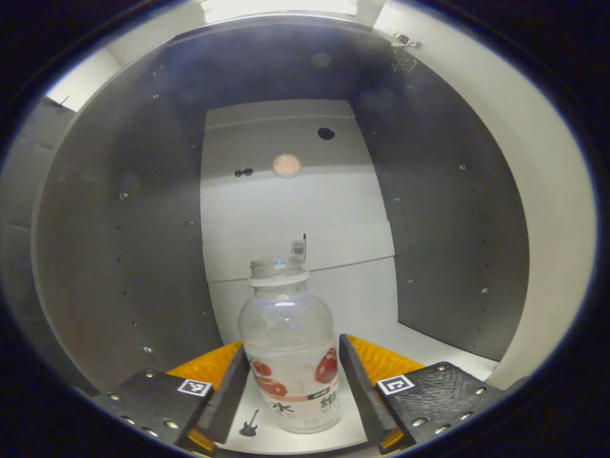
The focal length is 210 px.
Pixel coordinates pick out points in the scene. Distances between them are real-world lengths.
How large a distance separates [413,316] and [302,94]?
584mm

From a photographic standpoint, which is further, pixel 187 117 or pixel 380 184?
pixel 380 184

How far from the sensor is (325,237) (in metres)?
0.359

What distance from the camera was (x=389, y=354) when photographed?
97 millimetres

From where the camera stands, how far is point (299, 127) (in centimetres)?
39.2

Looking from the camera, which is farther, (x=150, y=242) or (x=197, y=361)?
(x=150, y=242)

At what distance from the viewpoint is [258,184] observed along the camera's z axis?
35.9cm

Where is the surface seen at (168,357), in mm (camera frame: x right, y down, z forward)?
(-141, 156, 136)

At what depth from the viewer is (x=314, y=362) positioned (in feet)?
0.335

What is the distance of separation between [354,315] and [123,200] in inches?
15.80

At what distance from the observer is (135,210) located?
0.145 metres

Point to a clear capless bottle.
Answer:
(289, 356)

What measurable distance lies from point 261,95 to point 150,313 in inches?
20.00

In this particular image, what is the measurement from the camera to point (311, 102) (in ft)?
1.349

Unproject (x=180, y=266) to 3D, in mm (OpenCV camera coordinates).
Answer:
(-165, 57, 229)

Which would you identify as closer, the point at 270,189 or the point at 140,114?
the point at 140,114

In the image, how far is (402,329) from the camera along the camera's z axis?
316mm
